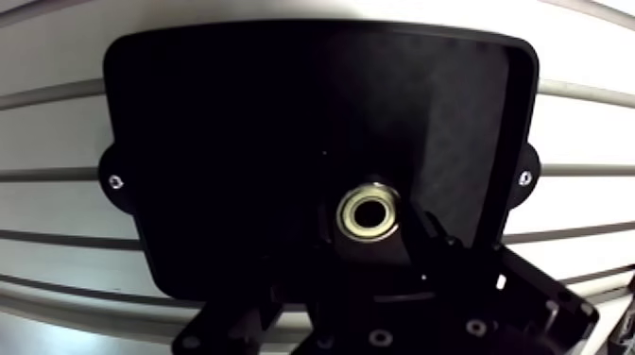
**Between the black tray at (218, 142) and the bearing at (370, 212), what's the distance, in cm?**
8.2cm

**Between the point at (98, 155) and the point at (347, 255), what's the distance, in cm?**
15.2cm

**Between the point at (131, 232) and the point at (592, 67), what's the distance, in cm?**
29.2cm

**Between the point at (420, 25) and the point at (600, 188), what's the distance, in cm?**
17.8cm

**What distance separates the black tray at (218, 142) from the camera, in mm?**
170mm

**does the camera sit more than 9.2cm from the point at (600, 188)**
yep

